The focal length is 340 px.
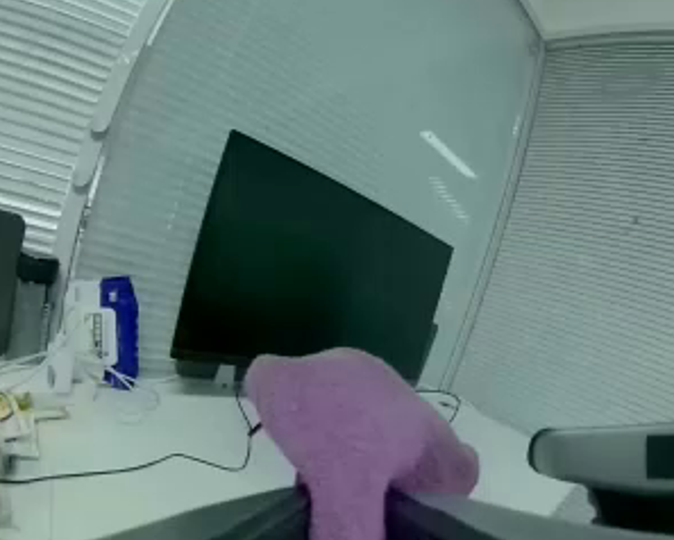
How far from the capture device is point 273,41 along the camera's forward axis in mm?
667

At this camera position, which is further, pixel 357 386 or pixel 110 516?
pixel 110 516

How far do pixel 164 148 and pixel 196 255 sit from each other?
0.241 m

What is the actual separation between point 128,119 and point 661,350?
4.839 ft

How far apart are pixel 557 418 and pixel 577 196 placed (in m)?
0.819

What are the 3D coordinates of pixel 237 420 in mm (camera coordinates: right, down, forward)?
(-179, 262, 554)

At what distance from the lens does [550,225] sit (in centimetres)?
118.3

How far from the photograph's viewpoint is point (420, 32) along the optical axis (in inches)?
35.80

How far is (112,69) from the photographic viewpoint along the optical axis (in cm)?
49.2

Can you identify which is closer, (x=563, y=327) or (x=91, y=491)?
(x=91, y=491)

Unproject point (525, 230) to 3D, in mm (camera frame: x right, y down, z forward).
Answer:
(734, -173, 1254)

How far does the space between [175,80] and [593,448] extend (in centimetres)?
74.5

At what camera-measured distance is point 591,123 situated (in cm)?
114.7

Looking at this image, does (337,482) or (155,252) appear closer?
(337,482)

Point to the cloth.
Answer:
(352, 498)

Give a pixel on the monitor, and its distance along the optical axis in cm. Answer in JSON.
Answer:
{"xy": [302, 266], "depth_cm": 60.1}

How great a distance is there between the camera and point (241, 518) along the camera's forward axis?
0.208 feet

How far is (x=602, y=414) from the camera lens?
87.5 centimetres

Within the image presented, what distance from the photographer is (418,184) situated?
0.992 meters
